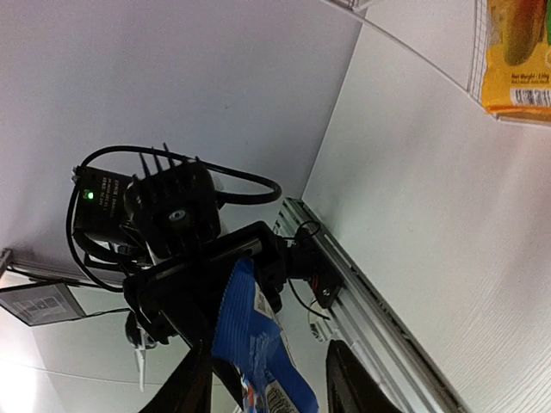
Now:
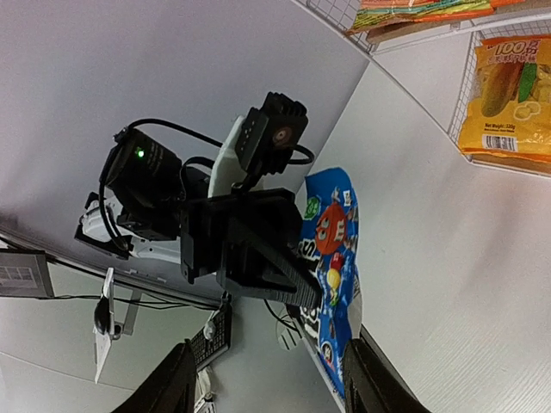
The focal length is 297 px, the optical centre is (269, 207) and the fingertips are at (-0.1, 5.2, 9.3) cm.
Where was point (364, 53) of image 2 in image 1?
[353, 14]
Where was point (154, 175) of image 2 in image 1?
[112, 215]
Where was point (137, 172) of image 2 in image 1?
[92, 217]
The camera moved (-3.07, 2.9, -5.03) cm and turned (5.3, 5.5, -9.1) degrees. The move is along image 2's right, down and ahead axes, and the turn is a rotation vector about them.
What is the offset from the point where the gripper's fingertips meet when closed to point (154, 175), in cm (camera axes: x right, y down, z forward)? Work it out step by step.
Match in image 1: (112, 215)
Lens distortion: noticeable, but triangulation still works here
Corrected for the turn = (112, 215) rotated by (-5.3, -5.5, 9.1) degrees = (72, 215)
Disparity in x = 72 − 154 = -82 px
Pixels from centre = 72 − 269 = -197 px
Depth = (focal length × move right − pixels from centre × move ahead) / disparity = (297 × (-3.07) − (-197) × (-5.03)) / (-82) = (-911.79 − 990.91) / (-82) = -1902.7 / (-82) = 23.2 cm
Right of the camera ≈ -9.5 cm
Down from the camera ≈ -2.6 cm
From the fingertips = (right, down, depth) − fingertips = (-9.5, -2.6, 23.2) − (-0.1, 5.2, 9.3) = (-9.4, -7.8, 13.9) cm
Between the fingers? no
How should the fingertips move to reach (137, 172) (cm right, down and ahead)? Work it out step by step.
Match in image 1: (92, 217)
Lens distortion: too large to triangulate
Estimated depth ≈ 22.4 cm
Right of the camera ≈ -10.8 cm
Down from the camera ≈ -2.8 cm
From the fingertips = (right, down, depth) − fingertips = (-10.8, -2.8, 22.4) − (-0.1, 5.2, 9.3) = (-10.7, -8.0, 13.1) cm
Between the fingers? no
